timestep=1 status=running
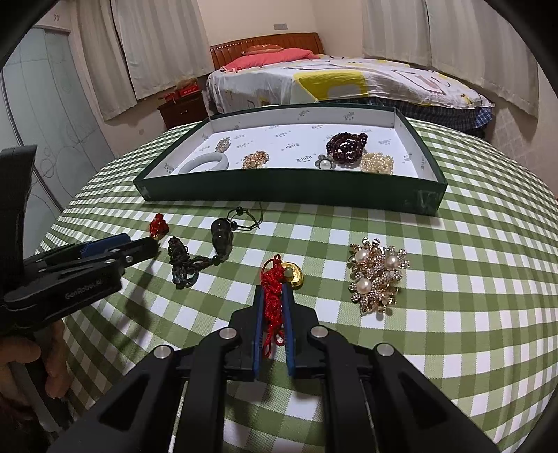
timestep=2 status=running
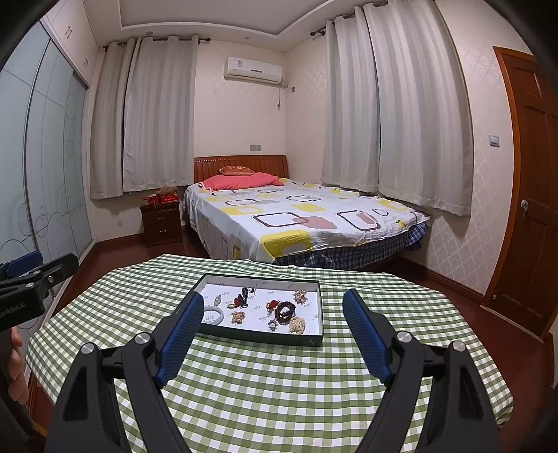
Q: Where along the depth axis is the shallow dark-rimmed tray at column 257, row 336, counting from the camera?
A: The camera is 39.2 centimeters from the shallow dark-rimmed tray at column 257, row 336.
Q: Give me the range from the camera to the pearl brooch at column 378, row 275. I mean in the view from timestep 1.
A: 11.2 centimeters or so.
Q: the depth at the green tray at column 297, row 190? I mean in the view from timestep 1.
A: I'd estimate 17.2 centimeters.
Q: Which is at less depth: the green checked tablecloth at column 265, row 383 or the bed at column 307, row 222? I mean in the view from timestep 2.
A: That's the green checked tablecloth.
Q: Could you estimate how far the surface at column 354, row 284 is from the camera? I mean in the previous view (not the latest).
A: Looks like 12.1 centimeters.
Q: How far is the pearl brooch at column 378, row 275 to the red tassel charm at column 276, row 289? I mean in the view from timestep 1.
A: It's about 6.1 centimeters.
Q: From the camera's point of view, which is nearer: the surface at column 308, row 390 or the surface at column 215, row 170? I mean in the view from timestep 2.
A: The surface at column 308, row 390 is closer.
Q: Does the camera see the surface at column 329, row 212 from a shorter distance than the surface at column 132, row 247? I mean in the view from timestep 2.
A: Yes.
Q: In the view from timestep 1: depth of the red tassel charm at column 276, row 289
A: About 11.9 centimeters from the camera.
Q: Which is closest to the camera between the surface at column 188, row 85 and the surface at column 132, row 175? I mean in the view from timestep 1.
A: That would be the surface at column 132, row 175.
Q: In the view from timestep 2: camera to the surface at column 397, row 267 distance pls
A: 165.3 centimeters from the camera.
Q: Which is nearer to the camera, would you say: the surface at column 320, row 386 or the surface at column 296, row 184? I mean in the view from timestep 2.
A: Pretty sure it's the surface at column 320, row 386.
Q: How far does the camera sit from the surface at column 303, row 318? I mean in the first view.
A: 8.6 centimeters from the camera.
